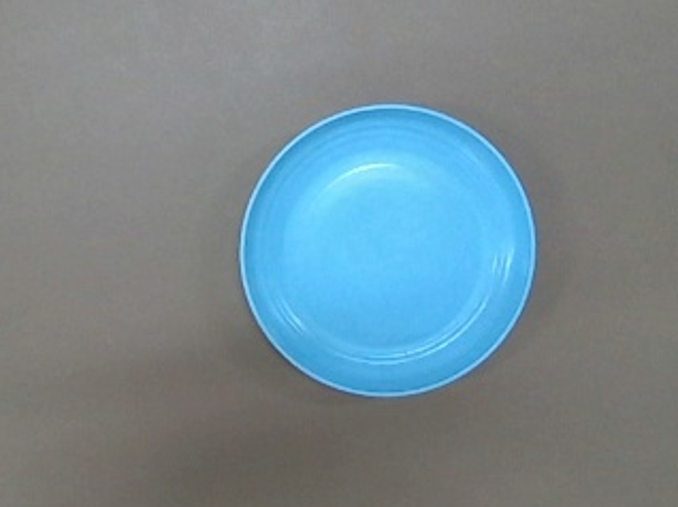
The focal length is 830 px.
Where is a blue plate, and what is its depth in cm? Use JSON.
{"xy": [389, 220], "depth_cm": 56.9}
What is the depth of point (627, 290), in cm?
57.8
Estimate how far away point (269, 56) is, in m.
0.563
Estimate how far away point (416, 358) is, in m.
0.571
